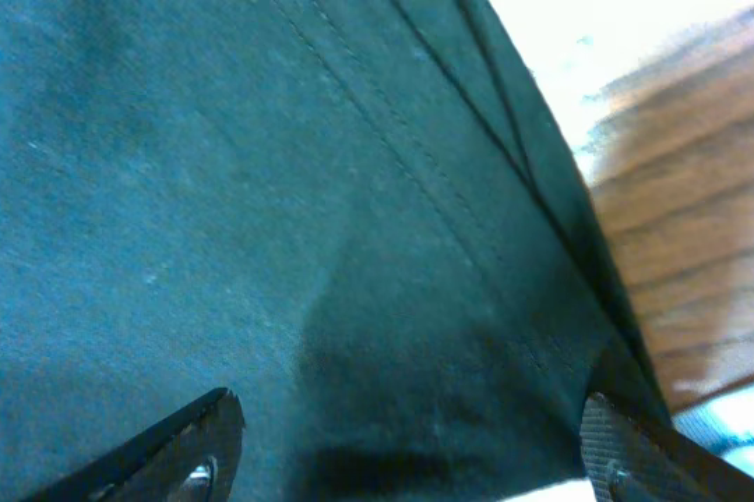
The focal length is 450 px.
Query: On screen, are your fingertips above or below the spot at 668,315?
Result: below
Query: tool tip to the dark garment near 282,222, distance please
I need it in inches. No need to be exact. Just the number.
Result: 2
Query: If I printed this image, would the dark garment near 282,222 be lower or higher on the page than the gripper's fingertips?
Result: higher
